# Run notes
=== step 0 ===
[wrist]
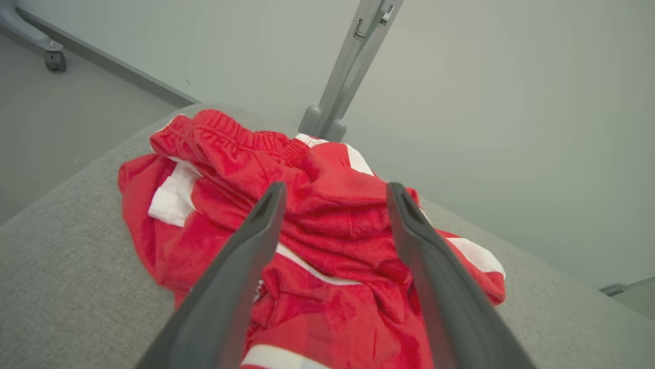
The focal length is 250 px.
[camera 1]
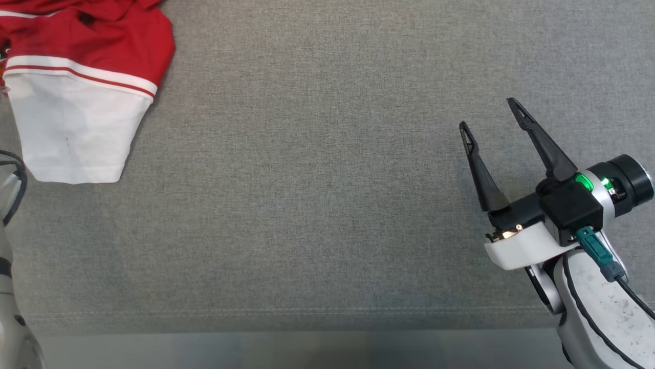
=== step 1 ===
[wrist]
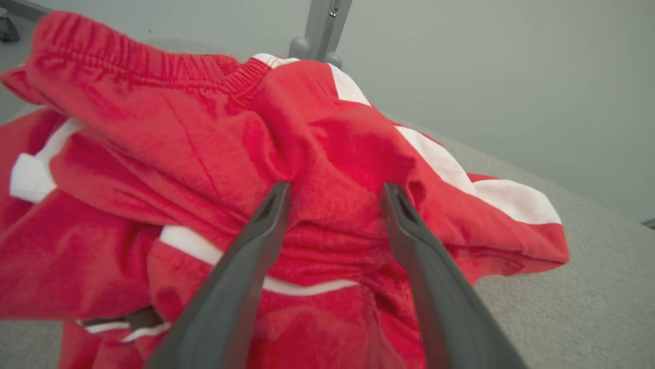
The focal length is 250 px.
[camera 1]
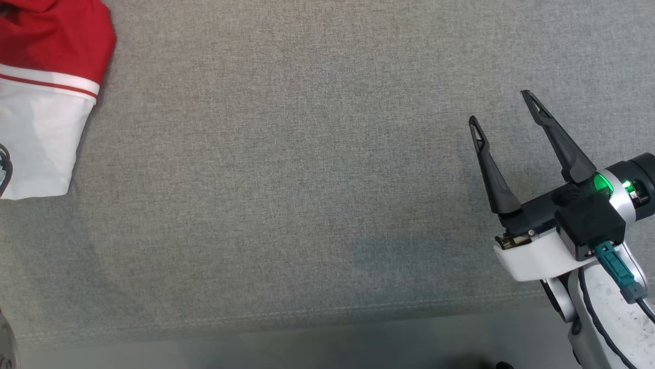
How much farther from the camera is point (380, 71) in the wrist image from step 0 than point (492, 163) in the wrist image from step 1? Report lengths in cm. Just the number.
26.1
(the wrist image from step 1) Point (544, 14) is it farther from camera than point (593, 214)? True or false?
True.
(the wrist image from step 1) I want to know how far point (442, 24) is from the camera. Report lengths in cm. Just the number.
38.0
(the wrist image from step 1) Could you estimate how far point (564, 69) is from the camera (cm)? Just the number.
38.2
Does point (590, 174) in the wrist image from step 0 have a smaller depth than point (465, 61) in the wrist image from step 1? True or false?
False.
